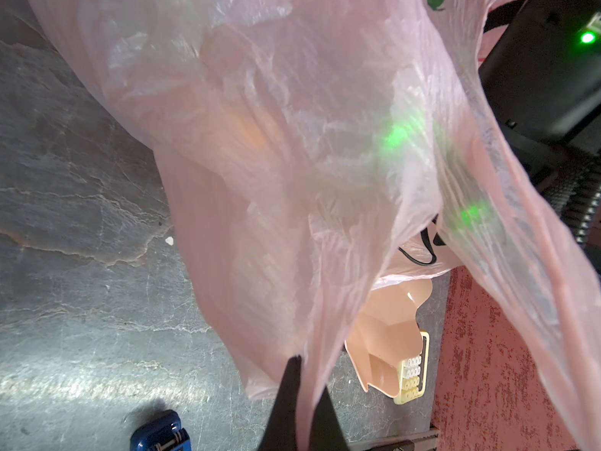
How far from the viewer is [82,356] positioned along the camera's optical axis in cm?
16.7

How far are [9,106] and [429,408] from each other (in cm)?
86.6

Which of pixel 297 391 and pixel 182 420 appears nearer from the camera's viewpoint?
pixel 297 391

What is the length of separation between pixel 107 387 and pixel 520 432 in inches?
34.04

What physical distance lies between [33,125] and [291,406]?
19.8 cm

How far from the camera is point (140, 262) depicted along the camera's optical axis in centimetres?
19.0

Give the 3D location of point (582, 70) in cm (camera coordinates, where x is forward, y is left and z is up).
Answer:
(10.2, -11.3, 5.8)

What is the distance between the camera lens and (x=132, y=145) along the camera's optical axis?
7.30 inches

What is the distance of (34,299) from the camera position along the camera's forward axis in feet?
0.50

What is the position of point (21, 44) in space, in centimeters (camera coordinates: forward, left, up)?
(14.6, 15.7, 9.5)

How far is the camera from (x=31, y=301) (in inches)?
5.92

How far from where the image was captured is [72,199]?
0.534 feet

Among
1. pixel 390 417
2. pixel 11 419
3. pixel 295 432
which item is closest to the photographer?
pixel 295 432

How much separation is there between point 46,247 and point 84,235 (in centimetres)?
1.8

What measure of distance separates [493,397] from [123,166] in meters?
0.91

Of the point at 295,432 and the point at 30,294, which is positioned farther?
the point at 30,294

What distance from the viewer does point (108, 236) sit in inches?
6.94

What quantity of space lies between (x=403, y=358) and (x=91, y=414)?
0.38 meters

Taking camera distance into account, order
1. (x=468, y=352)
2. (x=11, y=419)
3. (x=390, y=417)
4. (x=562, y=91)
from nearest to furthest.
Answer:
1. (x=562, y=91)
2. (x=11, y=419)
3. (x=390, y=417)
4. (x=468, y=352)

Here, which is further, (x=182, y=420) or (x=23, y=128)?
(x=182, y=420)

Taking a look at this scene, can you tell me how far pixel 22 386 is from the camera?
149 millimetres

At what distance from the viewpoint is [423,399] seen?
2.054ft

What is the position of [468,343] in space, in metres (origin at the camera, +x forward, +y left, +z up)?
(0.744, -0.487, -0.318)
